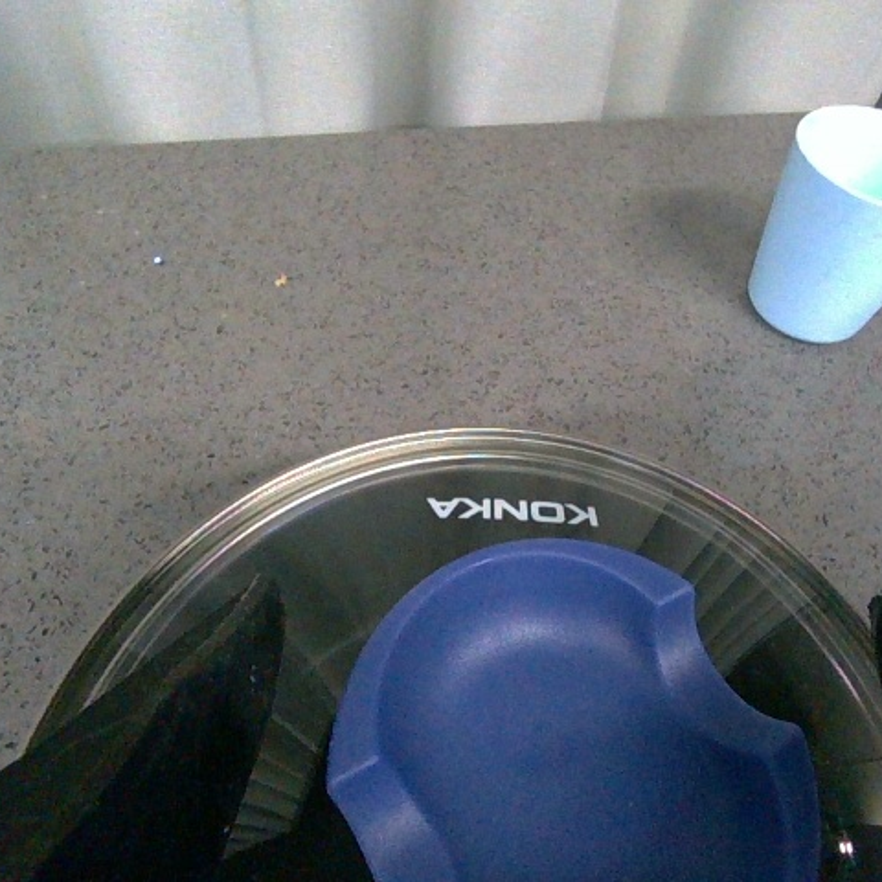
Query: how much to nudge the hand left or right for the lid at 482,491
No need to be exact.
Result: Close to 14 millimetres to the left.
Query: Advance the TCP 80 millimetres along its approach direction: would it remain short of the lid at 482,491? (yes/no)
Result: No.
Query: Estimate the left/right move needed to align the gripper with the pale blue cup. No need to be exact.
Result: Just about 134 millimetres to the right.
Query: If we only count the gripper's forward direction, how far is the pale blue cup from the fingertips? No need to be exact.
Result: It's 216 millimetres.
